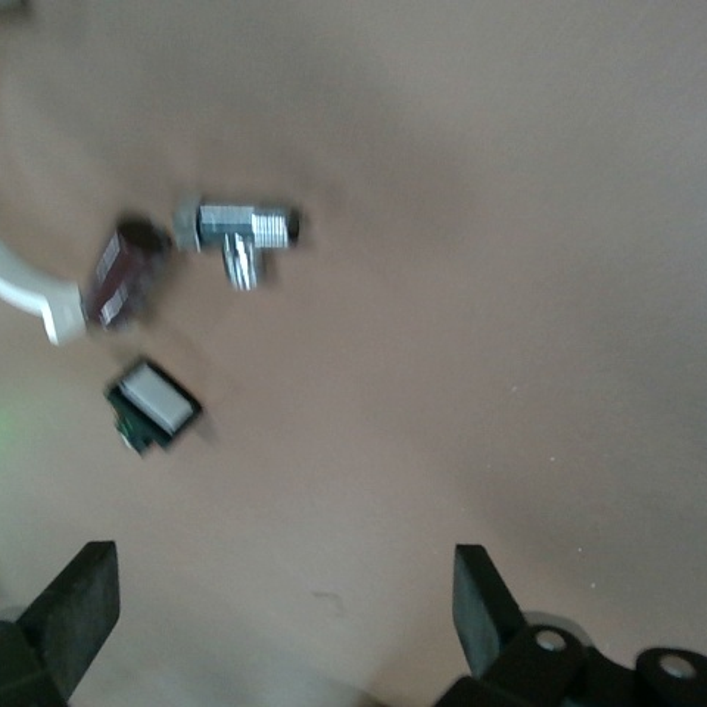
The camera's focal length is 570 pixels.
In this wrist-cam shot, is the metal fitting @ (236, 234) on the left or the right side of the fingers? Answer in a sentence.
Aligning the TCP with the metal fitting @ (236, 234) requires a shift to the left.
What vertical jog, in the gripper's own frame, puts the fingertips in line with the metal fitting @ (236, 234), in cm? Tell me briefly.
It's 11.0 cm up.
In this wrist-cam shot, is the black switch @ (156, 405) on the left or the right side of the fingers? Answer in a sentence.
Aligning the TCP with the black switch @ (156, 405) requires a shift to the left.
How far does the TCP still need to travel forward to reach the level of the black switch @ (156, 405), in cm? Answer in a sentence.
The remaining forward travel before the fingers are even with the black switch @ (156, 405) is 17.3 cm.
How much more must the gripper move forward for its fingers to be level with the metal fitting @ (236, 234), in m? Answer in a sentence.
The gripper's remaining advance to be level with the metal fitting @ (236, 234) is 0.107 m.
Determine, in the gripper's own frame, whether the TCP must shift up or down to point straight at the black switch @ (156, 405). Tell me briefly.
Move up.
